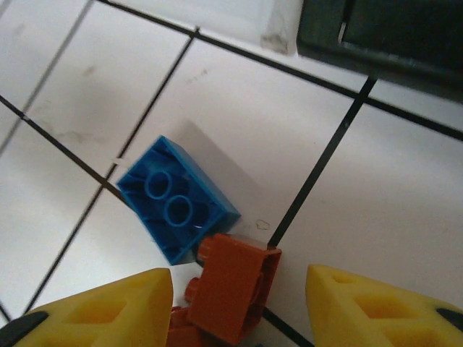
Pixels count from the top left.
I need to move sideways to line up with the blue brick near (x=173, y=202), and the move is 2.7 centimetres to the left.
The approach-axis offset between the TCP and the blue brick near (x=173, y=202) is 3.6 centimetres.
Relative to where the gripper currently aims, the orange brick near (x=235, y=289) lies 0.1 centimetres to the left and 0.3 centimetres down.
